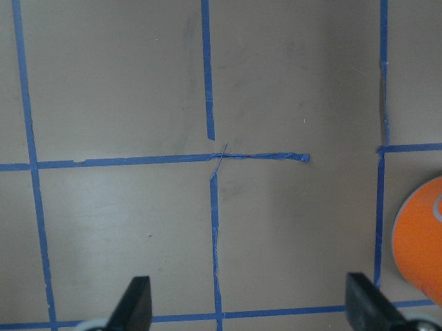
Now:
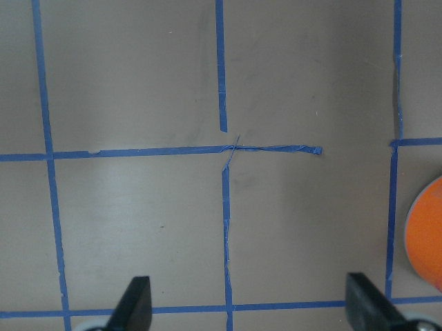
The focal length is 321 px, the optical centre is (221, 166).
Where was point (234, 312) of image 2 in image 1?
[224, 320]
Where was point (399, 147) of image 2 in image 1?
[386, 154]
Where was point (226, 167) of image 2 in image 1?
[214, 176]
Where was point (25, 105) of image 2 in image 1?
[8, 114]
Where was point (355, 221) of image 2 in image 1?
[343, 227]
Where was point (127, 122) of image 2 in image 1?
[113, 131]
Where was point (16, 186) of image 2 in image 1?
[0, 197]
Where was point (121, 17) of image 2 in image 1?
[105, 24]
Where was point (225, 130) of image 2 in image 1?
[213, 138]
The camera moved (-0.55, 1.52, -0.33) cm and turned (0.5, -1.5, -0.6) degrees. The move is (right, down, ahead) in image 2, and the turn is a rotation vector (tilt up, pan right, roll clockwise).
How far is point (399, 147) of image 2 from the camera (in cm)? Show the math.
In image 1: (386, 154)
Lens distortion: small
Corrected for the turn = (386, 154) rotated by (-0.5, 1.5, 0.6) degrees = (397, 158)
Disparity in y = 158 - 147 = 11 px
Pixels from centre = 158 - 166 = -8 px
Depth = (focal length · move down - pixels from centre · move ahead) / disparity = (321 · 1.52 - (-8) · (-0.33)) / 11 = (487.92 - 2.64) / 11 = 485.28 / 11 = 44.1 cm
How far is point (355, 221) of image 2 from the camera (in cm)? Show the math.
In image 1: (343, 227)
Lens distortion: small
Corrected for the turn = (343, 227) rotated by (-0.5, 1.5, 0.6) degrees = (352, 232)
Disparity in y = 232 - 221 = 11 px
Pixels from centre = 232 - 166 = 66 px
Depth = (focal length · move down - pixels from centre · move ahead) / disparity = (321 · 1.52 - 66 · (-0.33)) / 11 = (487.92 - (-21.78)) / 11 = 509.7 / 11 = 46.3 cm
